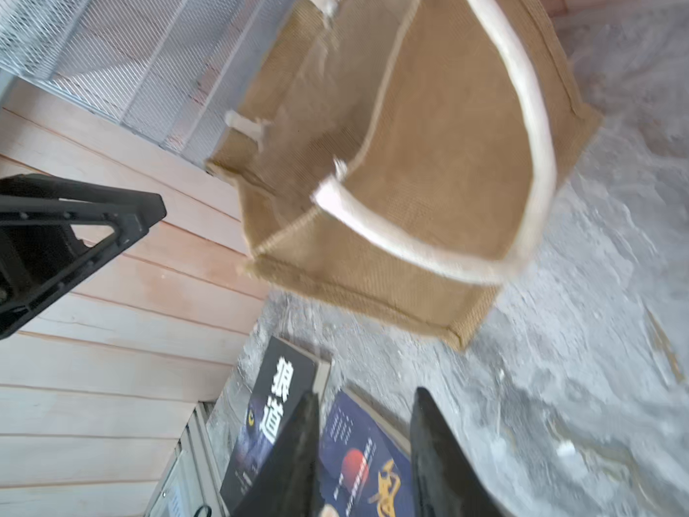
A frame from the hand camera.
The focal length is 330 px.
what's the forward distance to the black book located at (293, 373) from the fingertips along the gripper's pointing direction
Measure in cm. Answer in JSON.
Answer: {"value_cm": 26}
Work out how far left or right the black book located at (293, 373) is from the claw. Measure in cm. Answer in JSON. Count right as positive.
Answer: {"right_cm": -11}
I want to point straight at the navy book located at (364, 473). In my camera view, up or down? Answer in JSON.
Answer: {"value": "down"}
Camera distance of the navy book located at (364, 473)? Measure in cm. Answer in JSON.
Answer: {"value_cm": 33}
